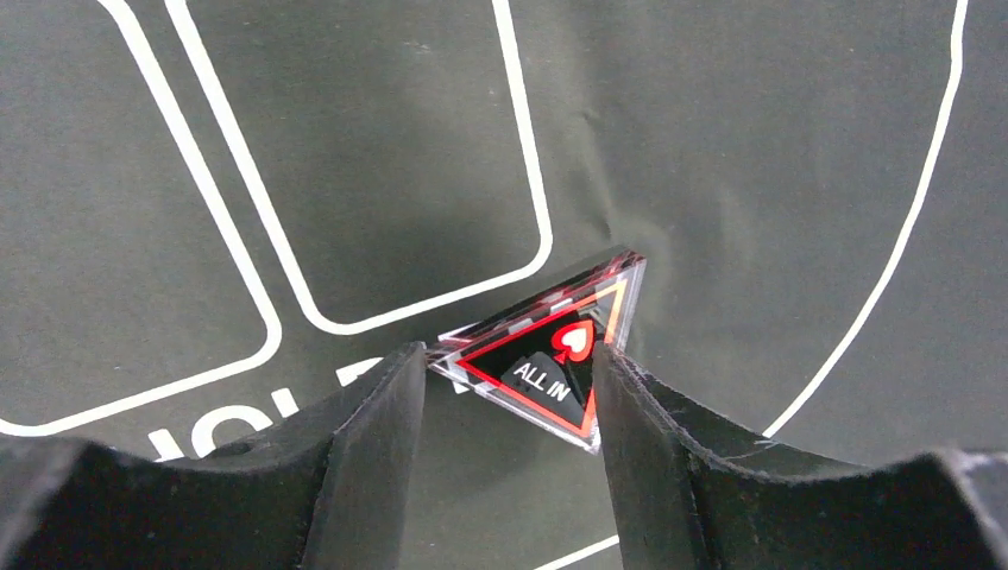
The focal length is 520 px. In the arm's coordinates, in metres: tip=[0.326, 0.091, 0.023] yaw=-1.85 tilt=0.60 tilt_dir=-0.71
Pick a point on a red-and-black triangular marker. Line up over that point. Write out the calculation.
Red-and-black triangular marker: at (516, 356)
Where the gripper would land: (497, 368)
Error right in the image ~ 0.006 m
Error up in the image ~ 0.003 m
Image right, in the arm's axes = (cos(yaw), sin(yaw)) = (cos(-1.85), sin(-1.85)) = (-0.276, -0.961)
Image up, in the arm's axes = (-sin(yaw), cos(yaw)) = (0.961, -0.276)
Move = error right * image right + error up * image up = 0.006 * (-0.276, -0.961) + 0.003 * (0.961, -0.276) = (0.001, -0.007) m
New position = tip + move = (0.326, 0.091) + (0.001, -0.007) = (0.327, 0.084) m
Distance to move = sqrt(0.001**2 + (-0.007)**2) = 0.007 m
Lined up before the move (within 0.02 m)? 0.007 < 0.02, so yes
